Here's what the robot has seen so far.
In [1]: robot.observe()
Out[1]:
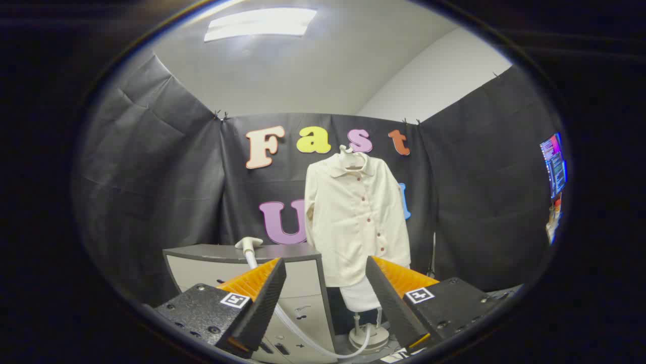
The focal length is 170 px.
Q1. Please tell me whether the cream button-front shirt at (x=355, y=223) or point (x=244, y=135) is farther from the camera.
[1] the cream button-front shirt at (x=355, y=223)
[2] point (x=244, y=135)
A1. [2] point (x=244, y=135)

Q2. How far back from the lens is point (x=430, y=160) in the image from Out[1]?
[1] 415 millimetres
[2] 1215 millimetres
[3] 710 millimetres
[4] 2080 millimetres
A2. [2] 1215 millimetres

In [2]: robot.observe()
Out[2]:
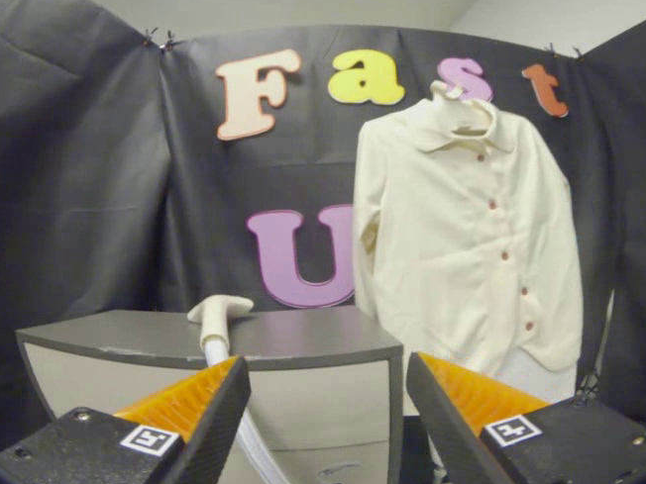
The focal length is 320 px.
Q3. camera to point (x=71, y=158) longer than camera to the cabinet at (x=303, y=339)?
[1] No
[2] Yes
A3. [2] Yes

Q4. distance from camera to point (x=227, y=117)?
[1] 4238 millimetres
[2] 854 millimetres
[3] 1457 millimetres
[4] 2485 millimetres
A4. [2] 854 millimetres

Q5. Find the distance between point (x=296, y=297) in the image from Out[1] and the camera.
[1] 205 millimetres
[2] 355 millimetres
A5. [2] 355 millimetres

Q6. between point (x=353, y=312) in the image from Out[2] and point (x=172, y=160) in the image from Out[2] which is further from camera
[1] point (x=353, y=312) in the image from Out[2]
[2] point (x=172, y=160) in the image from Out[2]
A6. [2] point (x=172, y=160) in the image from Out[2]

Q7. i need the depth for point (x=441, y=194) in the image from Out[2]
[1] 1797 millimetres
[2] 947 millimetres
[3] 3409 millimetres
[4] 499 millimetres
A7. [4] 499 millimetres

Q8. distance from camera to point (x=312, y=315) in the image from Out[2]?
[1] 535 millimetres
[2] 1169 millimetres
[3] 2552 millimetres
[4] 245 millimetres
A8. [1] 535 millimetres

